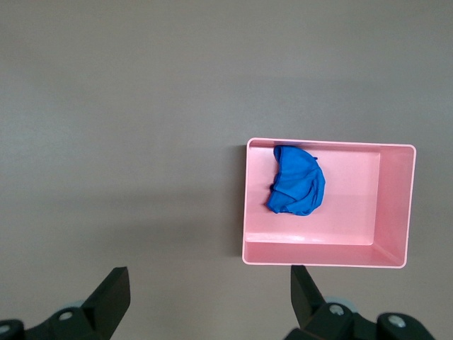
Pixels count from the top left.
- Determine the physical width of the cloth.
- 10.8 cm
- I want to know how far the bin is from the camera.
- 62.6 cm
